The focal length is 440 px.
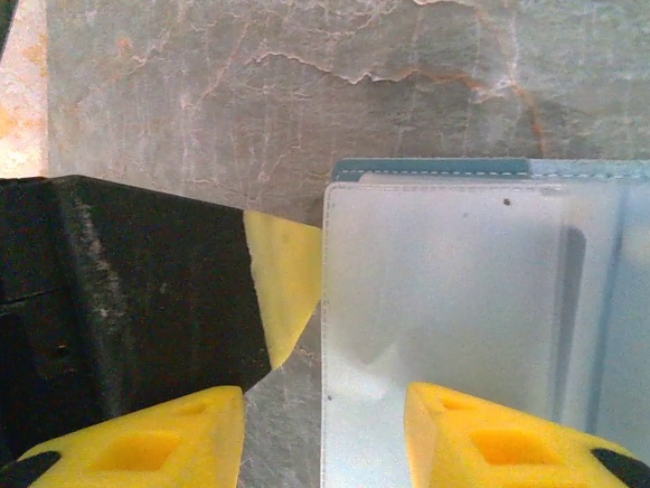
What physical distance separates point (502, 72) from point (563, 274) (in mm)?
47

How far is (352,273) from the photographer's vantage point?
4.27 inches

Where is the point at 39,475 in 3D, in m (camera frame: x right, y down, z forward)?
(-0.039, 0.031, 0.059)

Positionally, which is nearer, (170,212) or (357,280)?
(170,212)

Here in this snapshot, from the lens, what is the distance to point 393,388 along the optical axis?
10.8 centimetres

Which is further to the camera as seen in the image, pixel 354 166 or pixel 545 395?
pixel 354 166

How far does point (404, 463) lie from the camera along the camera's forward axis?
0.362ft

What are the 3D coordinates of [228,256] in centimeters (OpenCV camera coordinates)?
(-2.0, 0.3, 9.0)

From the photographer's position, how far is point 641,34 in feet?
0.261

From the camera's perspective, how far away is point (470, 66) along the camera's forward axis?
0.103 m

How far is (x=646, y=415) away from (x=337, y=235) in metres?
0.073

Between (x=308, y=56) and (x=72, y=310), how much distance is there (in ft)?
0.345

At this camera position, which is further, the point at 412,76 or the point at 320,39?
the point at 320,39

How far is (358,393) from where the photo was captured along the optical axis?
113 mm

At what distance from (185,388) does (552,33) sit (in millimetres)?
103

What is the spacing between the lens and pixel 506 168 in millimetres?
100

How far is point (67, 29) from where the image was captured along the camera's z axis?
317 mm
